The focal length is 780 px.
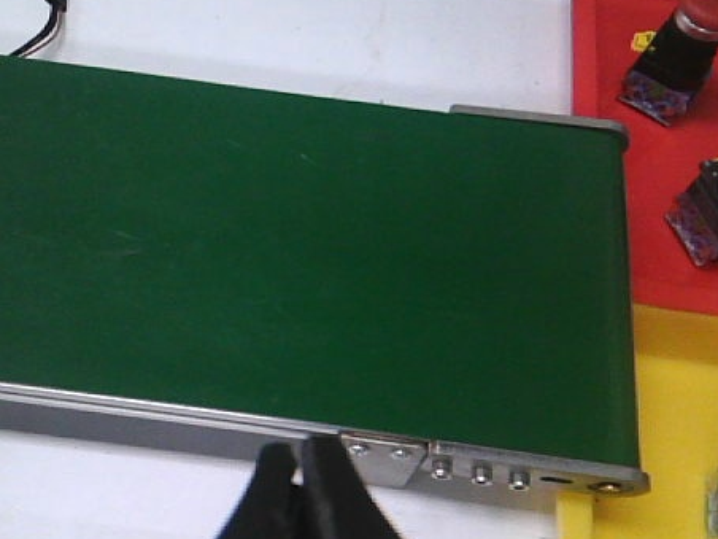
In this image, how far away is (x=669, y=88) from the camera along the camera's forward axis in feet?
1.392

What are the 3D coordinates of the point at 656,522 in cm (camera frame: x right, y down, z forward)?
(12.7, 10.9, 34.7)

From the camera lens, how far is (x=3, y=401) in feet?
0.932

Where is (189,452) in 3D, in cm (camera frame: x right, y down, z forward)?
(-7.5, 8.1, 34.1)

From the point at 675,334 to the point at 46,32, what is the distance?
362 mm

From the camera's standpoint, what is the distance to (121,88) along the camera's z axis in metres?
0.341

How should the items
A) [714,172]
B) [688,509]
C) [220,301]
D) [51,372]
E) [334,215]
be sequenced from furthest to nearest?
[714,172]
[688,509]
[334,215]
[220,301]
[51,372]

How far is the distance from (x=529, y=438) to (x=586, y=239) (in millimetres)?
89

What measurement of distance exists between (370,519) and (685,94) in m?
0.393

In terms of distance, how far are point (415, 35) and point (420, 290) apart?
0.208 meters

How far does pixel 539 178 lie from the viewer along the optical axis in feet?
1.118

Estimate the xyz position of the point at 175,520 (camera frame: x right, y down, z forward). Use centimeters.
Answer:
(-7.8, 10.7, 32.8)

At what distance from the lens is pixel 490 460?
0.285 m

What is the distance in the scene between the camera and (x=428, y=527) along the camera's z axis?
13.38 inches

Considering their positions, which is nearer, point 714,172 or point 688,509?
point 688,509

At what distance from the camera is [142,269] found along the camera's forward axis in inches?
11.95

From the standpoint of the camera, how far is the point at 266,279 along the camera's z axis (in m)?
0.307

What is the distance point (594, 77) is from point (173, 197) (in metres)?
0.231

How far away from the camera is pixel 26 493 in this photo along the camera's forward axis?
0.326 meters

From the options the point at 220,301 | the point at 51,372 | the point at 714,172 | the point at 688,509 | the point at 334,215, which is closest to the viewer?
the point at 51,372

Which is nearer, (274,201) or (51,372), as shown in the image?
(51,372)

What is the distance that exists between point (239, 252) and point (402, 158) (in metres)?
0.083
